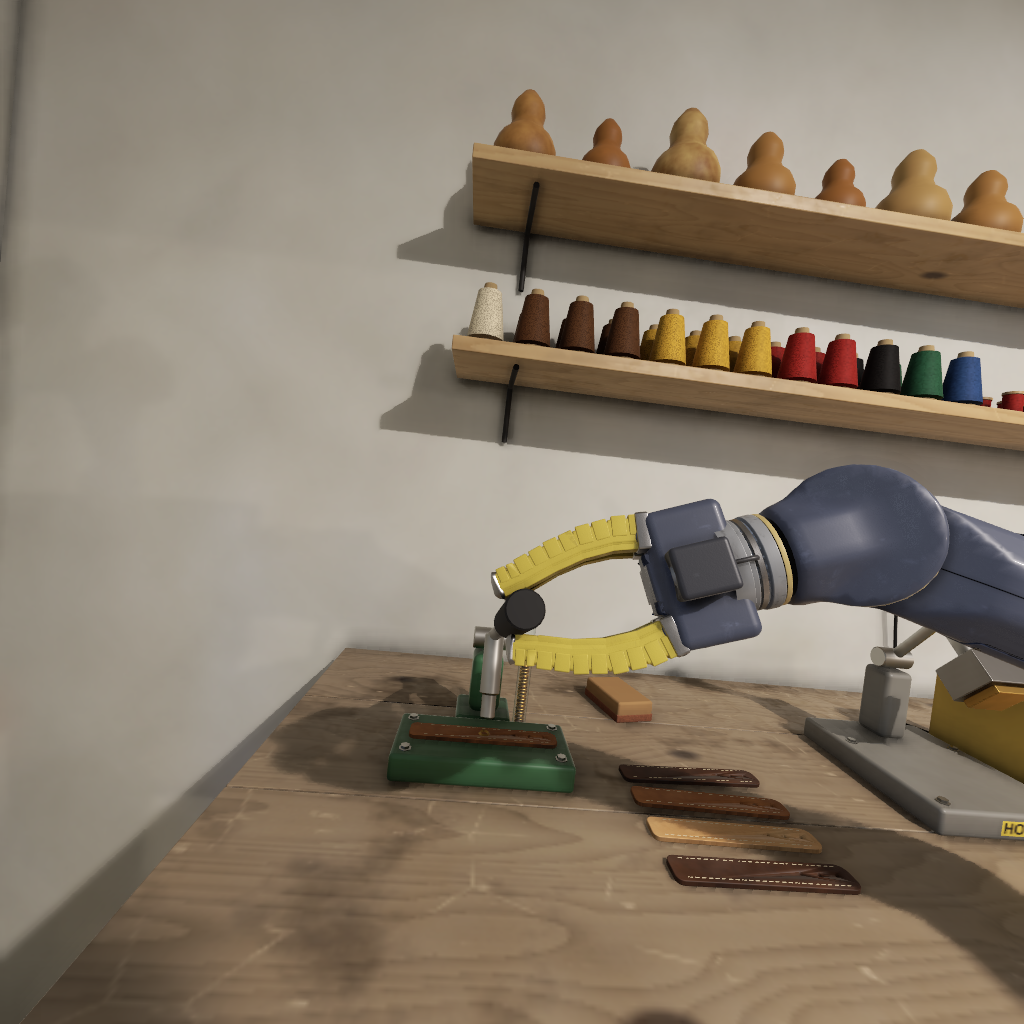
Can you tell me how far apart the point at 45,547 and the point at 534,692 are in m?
0.897

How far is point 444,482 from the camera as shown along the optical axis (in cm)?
90.1

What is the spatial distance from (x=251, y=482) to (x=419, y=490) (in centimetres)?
30.2

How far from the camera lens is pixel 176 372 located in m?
0.862

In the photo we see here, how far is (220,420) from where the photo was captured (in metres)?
0.870

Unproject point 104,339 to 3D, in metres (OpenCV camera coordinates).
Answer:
(-0.718, -0.304, 0.851)

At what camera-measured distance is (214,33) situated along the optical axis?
0.845 metres

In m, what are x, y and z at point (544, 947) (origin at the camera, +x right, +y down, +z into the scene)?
(0.023, 0.304, 0.337)

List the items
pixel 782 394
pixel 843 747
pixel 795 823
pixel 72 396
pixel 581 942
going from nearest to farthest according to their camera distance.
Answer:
pixel 581 942
pixel 795 823
pixel 843 747
pixel 782 394
pixel 72 396

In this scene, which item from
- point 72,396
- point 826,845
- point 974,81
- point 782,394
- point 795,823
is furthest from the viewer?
point 974,81

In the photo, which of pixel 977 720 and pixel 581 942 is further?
pixel 977 720

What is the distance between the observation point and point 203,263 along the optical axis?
0.858 m

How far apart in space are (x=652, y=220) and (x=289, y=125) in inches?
26.15

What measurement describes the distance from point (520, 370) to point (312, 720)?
23.29 inches

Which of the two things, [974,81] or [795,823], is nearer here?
[795,823]

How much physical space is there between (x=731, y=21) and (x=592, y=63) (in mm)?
280

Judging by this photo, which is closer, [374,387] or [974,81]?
[374,387]

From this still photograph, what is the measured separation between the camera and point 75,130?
2.742ft

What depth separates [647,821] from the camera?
480mm

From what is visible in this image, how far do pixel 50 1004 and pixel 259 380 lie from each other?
2.675 ft

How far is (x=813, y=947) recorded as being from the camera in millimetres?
361

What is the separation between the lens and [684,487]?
0.933 meters

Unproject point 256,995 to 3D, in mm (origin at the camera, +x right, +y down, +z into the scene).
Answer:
(-151, 286, 285)
